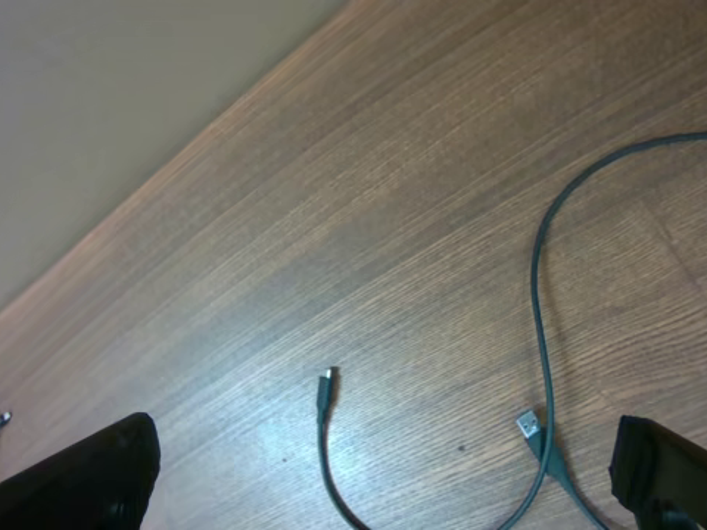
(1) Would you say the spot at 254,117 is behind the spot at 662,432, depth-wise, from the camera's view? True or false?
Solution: true
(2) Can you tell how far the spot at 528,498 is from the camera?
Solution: 27.9 centimetres
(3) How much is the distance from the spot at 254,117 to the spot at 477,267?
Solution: 25.9 centimetres
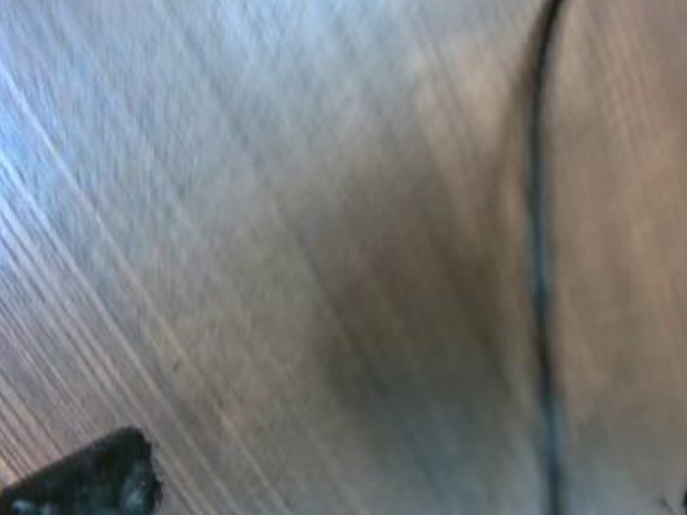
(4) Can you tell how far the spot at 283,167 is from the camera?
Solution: 13.0 centimetres
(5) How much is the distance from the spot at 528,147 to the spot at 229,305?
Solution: 7.5 centimetres
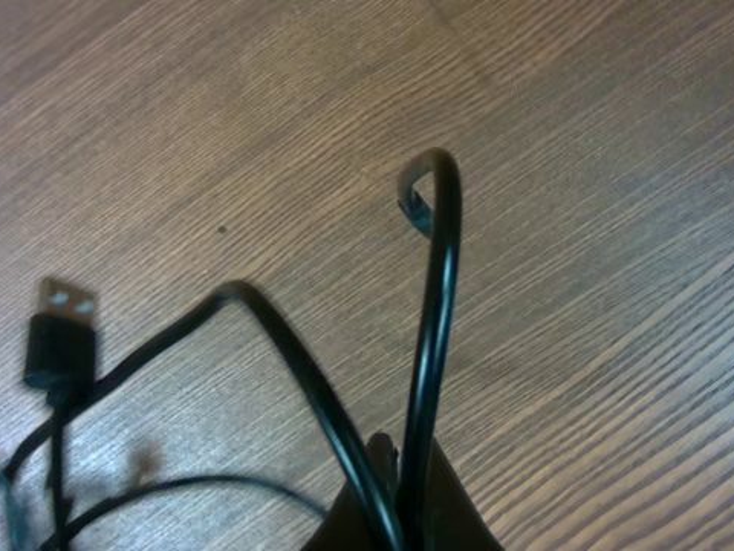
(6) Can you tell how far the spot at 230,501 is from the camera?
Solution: 22.7 centimetres
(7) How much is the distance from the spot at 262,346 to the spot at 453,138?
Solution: 13.1 centimetres
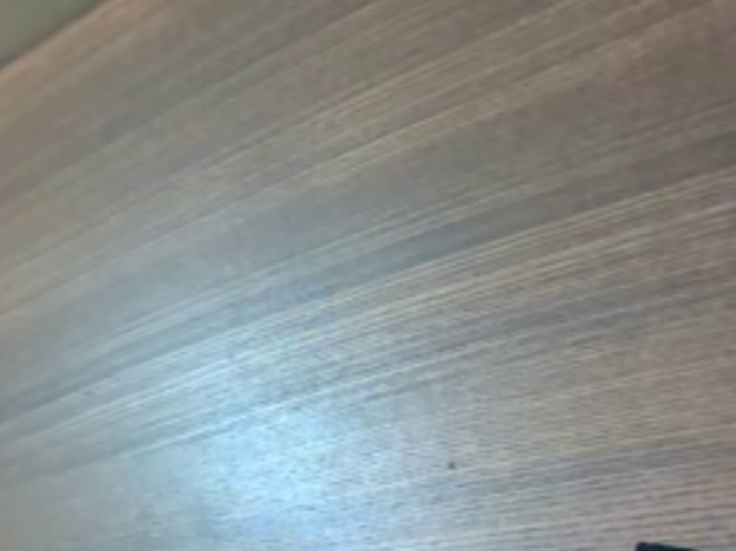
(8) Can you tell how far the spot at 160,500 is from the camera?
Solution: 47.2 centimetres
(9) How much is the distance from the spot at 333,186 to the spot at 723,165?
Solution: 16.7 centimetres
